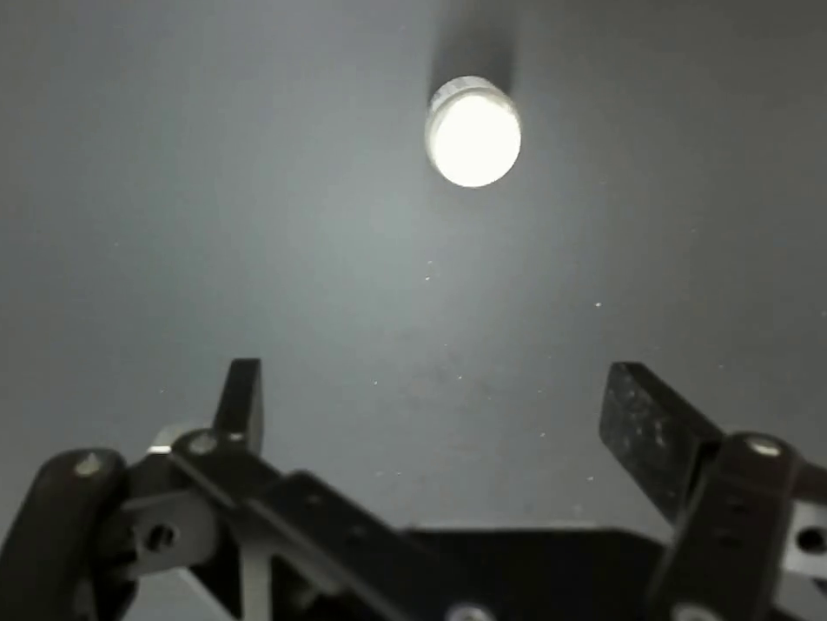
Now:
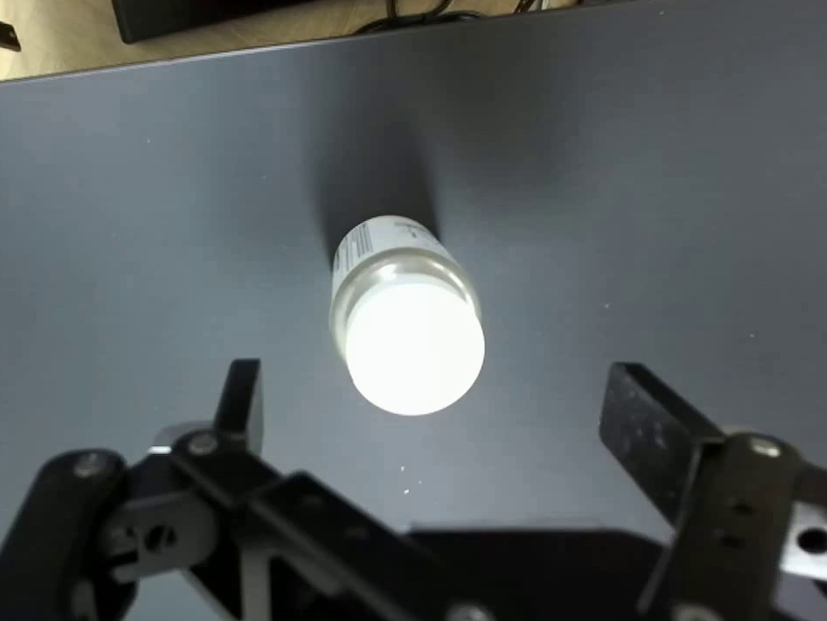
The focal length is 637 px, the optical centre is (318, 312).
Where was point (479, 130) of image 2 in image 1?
[557, 31]
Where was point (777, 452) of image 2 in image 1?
on the gripper
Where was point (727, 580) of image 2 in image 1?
on the gripper
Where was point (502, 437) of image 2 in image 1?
[503, 256]
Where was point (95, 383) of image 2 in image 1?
[242, 142]
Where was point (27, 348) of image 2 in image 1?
[204, 104]
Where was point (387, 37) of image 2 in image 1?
out of view
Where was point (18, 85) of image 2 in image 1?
out of view
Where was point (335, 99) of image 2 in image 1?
out of view
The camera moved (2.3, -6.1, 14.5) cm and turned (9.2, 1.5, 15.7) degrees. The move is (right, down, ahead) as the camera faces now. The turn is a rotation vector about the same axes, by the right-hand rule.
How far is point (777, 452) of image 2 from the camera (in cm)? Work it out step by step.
In image 1: it moves with the camera, so can't triangulate
Depth by eye: about 11.3 cm
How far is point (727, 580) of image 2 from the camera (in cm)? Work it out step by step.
In image 1: it moves with the camera, so can't triangulate
Depth by eye: about 7.5 cm
